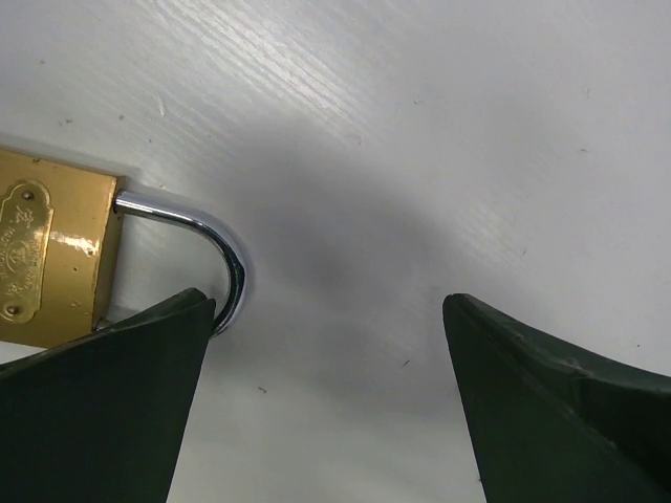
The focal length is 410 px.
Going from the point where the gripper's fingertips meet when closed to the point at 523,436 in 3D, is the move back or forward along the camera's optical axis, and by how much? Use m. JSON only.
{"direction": "back", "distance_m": 0.059}

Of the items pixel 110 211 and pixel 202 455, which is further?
pixel 202 455

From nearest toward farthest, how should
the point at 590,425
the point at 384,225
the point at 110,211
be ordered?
the point at 590,425 < the point at 110,211 < the point at 384,225

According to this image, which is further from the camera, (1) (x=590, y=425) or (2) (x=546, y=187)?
(2) (x=546, y=187)

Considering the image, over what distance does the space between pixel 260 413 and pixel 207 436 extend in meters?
0.025

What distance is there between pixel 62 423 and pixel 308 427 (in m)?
0.129

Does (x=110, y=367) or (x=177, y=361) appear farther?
(x=177, y=361)

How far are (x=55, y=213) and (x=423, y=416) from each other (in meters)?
0.168

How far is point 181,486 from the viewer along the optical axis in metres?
0.182

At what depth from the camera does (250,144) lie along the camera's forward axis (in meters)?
0.147

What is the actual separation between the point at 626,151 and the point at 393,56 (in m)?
0.105

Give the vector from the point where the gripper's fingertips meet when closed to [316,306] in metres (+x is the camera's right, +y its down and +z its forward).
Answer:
(-0.004, 0.005, 0.018)

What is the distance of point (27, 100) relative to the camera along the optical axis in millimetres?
134

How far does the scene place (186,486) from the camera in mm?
183

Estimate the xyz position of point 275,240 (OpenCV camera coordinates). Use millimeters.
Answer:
(-22, -3, 158)

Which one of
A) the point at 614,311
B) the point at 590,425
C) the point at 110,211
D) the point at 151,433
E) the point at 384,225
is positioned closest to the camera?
the point at 590,425

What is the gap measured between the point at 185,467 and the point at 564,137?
211 millimetres

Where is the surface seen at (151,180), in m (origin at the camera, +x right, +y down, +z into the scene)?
(-0.065, -0.024, 0.146)

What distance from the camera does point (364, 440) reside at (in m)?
0.188

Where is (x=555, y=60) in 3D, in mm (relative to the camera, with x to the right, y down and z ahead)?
(83, -71, 153)

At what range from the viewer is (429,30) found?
145mm

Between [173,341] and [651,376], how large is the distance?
110 millimetres

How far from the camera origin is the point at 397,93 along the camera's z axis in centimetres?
14.9

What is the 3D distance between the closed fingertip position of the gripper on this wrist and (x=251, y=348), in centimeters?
4.3

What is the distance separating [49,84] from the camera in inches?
5.28

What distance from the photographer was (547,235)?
17.2cm

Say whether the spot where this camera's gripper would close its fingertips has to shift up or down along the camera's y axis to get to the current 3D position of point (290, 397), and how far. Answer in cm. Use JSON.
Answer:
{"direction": "down", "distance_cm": 4.6}
